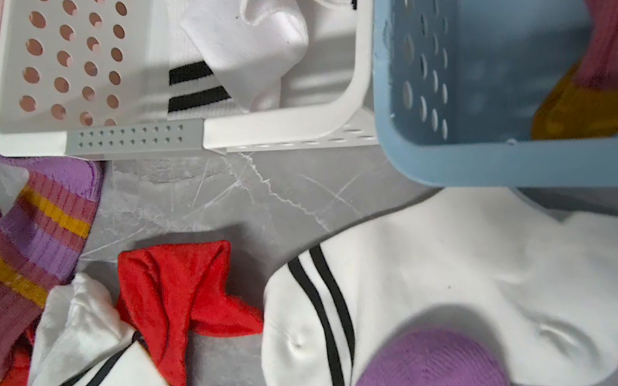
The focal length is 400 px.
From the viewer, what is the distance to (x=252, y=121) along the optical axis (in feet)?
0.468

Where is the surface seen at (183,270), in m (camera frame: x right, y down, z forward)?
(-0.070, 0.041, 0.236)

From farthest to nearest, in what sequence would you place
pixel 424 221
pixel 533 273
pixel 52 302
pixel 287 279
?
pixel 52 302
pixel 287 279
pixel 424 221
pixel 533 273

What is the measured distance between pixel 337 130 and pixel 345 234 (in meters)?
0.089

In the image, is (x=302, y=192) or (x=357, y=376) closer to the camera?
(x=357, y=376)

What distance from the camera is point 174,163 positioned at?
0.902 ft

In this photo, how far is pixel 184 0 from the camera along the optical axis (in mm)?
272

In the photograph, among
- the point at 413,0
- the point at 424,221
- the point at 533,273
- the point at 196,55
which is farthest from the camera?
the point at 196,55

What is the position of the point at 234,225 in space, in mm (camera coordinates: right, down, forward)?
(-43, 18, 247)

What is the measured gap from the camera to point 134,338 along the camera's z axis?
0.259 metres

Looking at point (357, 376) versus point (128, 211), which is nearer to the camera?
point (357, 376)

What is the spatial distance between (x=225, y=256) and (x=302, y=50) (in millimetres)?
113

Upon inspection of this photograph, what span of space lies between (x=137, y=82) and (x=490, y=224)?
0.794 feet

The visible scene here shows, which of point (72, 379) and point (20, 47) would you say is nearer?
point (20, 47)

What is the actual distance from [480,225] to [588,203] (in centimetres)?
4.4

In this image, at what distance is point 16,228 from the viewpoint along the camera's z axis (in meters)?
0.315

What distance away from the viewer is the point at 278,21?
0.715 feet

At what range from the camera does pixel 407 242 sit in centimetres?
19.3

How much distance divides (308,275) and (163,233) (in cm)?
11.4

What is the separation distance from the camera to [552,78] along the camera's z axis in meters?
0.171

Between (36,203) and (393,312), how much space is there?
289 mm

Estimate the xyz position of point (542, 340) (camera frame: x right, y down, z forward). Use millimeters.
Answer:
(97, 57, 162)

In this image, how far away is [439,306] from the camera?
0.186 meters
